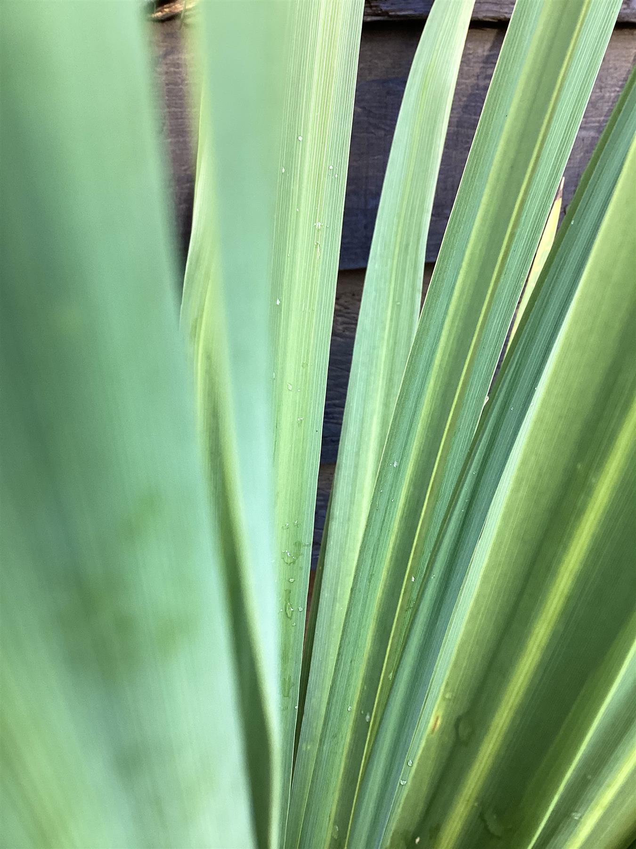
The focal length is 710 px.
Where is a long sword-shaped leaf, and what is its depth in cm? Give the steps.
Pixel: (241, 351)
Edges: (229, 6), (265, 844)
Apparent size = √((265 - 229)² + (844 - 6)²) = 839 px
Real size ≈ 32.0 cm
Depth = focal length × real size / apparent size = 710 × 32.0 / 839 = 27.1 cm
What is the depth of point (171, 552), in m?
0.248
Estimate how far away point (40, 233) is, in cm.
22.0
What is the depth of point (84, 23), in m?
0.215
